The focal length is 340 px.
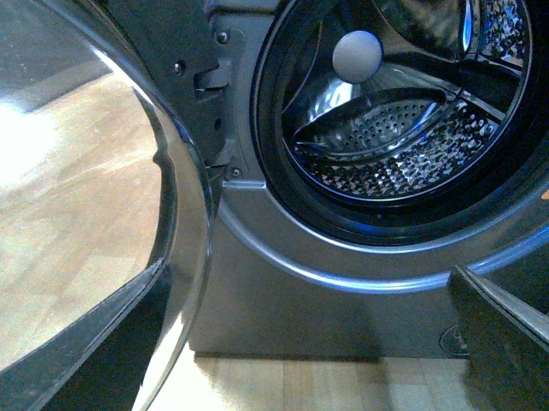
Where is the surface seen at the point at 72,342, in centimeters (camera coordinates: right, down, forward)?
(-3.9, 2.6, 6.6)

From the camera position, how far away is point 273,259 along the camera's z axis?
0.481 m

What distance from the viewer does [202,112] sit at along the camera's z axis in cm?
30.3

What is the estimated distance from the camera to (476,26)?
68.9cm

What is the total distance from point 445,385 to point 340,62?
0.659 meters

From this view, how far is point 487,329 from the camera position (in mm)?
83

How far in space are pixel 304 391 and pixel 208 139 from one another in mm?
480

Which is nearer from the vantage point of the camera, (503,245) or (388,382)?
(503,245)

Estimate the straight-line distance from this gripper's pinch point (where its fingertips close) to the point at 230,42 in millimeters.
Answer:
292

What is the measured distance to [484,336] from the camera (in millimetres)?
84

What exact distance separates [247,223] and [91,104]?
284 millimetres

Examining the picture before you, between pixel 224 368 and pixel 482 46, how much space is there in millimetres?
826

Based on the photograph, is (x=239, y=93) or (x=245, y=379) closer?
(x=239, y=93)

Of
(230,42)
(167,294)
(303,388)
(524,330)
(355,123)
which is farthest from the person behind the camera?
(355,123)

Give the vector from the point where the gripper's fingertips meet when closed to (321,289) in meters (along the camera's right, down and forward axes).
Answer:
(0.062, 0.102, 0.420)

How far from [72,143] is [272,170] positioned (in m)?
0.245

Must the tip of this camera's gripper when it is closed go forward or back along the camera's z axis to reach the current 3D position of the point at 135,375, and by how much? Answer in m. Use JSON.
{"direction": "back", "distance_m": 0.020}

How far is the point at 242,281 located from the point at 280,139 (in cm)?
22.7

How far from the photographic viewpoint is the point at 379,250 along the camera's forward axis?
0.484 metres

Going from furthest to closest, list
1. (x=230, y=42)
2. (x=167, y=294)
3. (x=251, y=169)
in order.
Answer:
(x=251, y=169)
(x=230, y=42)
(x=167, y=294)

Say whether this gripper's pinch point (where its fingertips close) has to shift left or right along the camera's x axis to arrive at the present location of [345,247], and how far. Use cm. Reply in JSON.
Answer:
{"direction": "right", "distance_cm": 8.9}

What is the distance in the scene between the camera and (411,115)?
2.671 feet

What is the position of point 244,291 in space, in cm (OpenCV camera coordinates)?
(-4.4, 12.3, 52.0)

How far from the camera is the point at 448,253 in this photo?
48.1 cm

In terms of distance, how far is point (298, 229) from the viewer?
1.518ft

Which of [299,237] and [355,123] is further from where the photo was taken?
[355,123]

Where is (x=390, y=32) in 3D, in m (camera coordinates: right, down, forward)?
(0.241, -0.369, 0.701)
